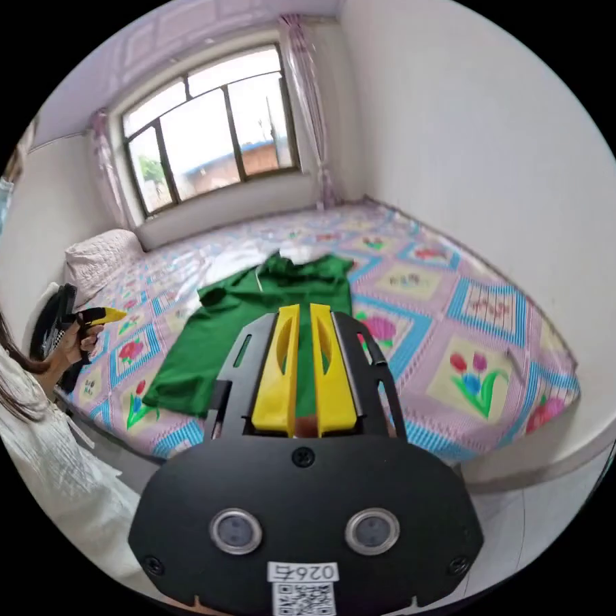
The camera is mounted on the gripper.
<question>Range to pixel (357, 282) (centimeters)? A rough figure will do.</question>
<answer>55 cm.</answer>
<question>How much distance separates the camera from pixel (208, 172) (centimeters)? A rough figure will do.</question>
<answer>169 cm.</answer>
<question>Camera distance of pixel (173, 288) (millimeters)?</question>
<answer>766 mm.</answer>
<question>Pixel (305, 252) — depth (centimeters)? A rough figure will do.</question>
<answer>81 cm.</answer>
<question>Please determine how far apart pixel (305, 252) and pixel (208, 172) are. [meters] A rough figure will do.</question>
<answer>1.91 m.</answer>
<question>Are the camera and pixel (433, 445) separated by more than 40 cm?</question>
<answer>No.</answer>
